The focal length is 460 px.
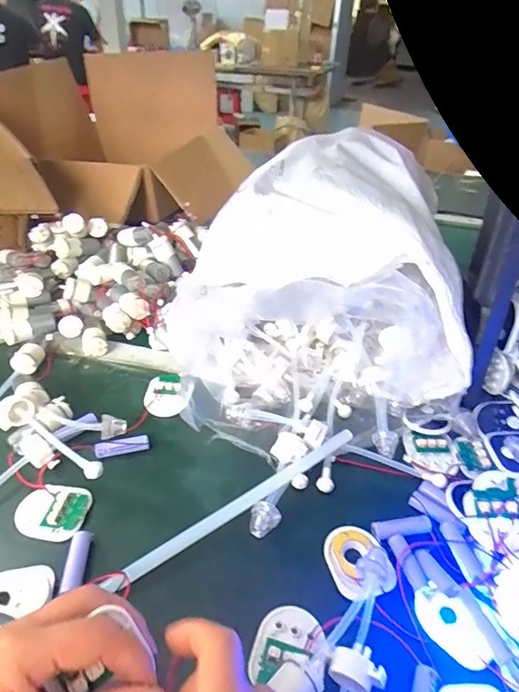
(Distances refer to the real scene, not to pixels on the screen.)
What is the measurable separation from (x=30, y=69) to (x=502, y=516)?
1125 millimetres

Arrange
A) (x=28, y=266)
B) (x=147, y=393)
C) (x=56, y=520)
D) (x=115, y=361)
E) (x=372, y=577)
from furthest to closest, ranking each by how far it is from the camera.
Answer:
1. (x=28, y=266)
2. (x=115, y=361)
3. (x=147, y=393)
4. (x=56, y=520)
5. (x=372, y=577)

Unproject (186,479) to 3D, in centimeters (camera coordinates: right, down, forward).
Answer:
(-7.1, 13.1, 44.6)

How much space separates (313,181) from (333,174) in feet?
0.11

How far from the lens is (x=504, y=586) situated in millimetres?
342

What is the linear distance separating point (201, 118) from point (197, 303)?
2.583 feet

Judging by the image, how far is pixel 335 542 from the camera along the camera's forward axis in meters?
0.38

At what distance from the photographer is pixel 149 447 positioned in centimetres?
45.7

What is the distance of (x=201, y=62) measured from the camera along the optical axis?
39.60 inches

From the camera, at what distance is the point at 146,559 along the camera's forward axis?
0.36 m

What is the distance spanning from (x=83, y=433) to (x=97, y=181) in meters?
0.55

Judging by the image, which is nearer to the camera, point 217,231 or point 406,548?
point 406,548

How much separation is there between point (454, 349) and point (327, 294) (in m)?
0.14

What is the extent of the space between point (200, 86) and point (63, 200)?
1.455 feet

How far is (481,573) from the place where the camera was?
350 millimetres

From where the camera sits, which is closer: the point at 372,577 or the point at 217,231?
the point at 372,577

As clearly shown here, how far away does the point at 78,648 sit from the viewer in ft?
0.72

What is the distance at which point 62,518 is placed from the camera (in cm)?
38.7

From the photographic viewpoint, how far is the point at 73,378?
0.54 meters

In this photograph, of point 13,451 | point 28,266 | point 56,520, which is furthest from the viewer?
point 28,266

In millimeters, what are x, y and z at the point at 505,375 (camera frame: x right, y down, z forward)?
(267, 32, 495)

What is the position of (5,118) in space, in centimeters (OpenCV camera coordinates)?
(-52.3, -46.7, 93.6)

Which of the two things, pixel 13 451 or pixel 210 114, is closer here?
pixel 13 451
